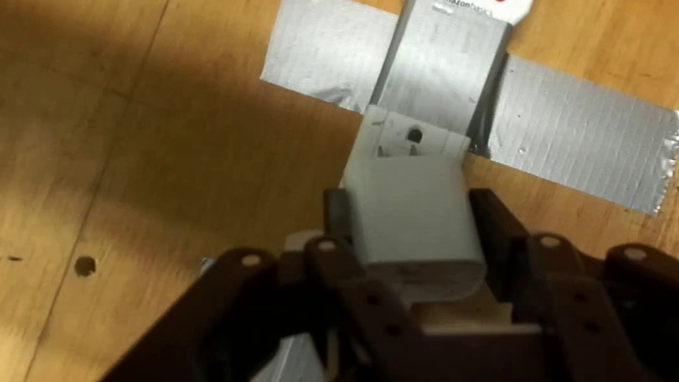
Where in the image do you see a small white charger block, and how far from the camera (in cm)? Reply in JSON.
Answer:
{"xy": [414, 210], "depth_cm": 15.6}

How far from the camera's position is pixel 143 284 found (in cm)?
21.9

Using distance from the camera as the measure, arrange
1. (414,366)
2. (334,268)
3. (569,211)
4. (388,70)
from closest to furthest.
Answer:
(414,366) < (334,268) < (388,70) < (569,211)

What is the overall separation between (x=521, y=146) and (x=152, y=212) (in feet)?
0.562

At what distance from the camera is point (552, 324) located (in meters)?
0.088

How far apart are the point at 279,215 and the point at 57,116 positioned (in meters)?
0.114

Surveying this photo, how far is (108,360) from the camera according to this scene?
0.218m

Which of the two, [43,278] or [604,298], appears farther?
[43,278]

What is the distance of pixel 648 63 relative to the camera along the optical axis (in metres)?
0.214

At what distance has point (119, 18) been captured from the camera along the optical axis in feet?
0.731

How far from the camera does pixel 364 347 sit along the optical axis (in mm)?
81

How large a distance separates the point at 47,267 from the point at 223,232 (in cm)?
8.4

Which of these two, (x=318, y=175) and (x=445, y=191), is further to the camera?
(x=318, y=175)

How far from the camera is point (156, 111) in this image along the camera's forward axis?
0.221 m

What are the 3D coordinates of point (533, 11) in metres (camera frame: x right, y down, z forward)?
(0.088, -0.081, 0.216)

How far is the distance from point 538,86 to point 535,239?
11.4cm

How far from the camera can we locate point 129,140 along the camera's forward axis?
0.221 m

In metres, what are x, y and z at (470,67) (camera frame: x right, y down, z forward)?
(0.052, -0.049, 0.189)
